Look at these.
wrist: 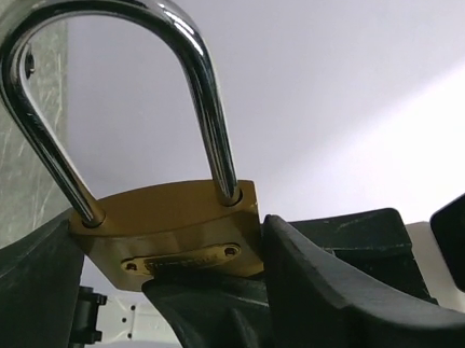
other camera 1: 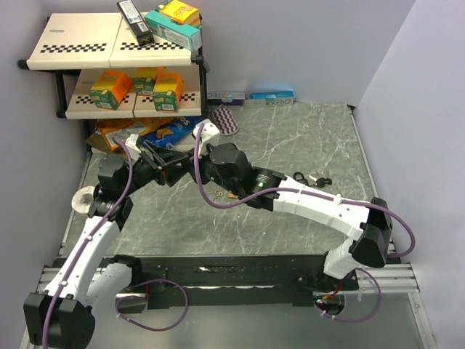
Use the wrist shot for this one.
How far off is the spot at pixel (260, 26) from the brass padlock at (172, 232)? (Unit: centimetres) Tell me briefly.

75.5 cm or so.

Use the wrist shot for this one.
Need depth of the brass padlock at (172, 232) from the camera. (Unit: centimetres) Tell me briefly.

It's about 12.0 cm away.

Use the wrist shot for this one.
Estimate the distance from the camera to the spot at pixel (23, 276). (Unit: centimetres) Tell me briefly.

It's roughly 8.8 cm from the lens.

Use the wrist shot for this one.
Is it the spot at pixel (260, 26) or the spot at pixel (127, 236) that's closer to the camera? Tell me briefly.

That's the spot at pixel (127, 236).

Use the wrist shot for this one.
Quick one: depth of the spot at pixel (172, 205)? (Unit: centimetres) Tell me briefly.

That's 12.3 cm.

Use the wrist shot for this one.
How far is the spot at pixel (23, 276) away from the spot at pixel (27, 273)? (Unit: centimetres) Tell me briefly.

It comes to 0.3 cm.

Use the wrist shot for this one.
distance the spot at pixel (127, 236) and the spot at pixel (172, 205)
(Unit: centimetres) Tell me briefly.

Estimated: 1.6 cm.

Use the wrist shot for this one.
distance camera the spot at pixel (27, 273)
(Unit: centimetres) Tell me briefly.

It's roughly 9.1 cm from the lens.

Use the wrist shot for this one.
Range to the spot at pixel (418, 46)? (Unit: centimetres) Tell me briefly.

It's 81.7 cm away.

